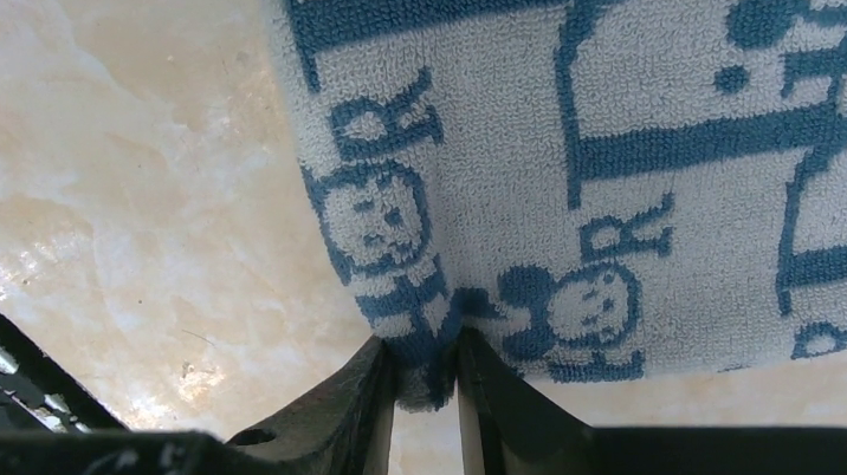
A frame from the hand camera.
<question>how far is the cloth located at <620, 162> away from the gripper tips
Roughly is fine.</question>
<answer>7 cm</answer>
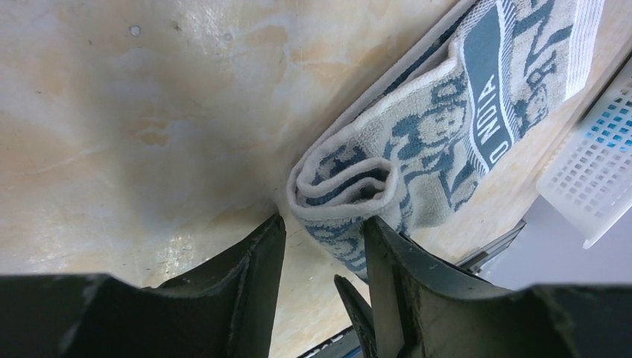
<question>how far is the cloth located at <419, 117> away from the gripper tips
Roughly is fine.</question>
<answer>6 cm</answer>
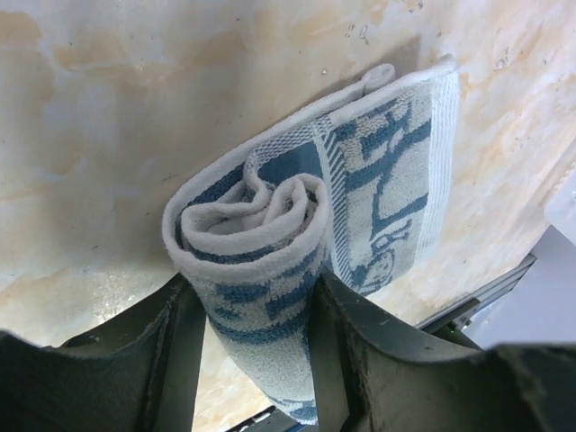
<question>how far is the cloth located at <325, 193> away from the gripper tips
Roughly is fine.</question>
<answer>5 cm</answer>
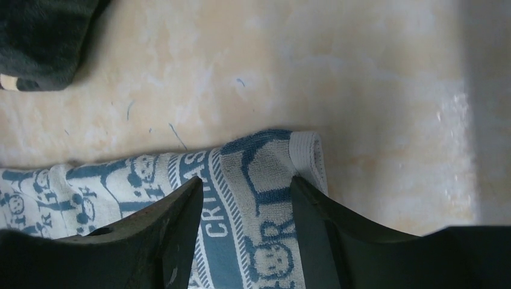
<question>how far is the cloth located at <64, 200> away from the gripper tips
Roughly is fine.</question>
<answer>22 cm</answer>
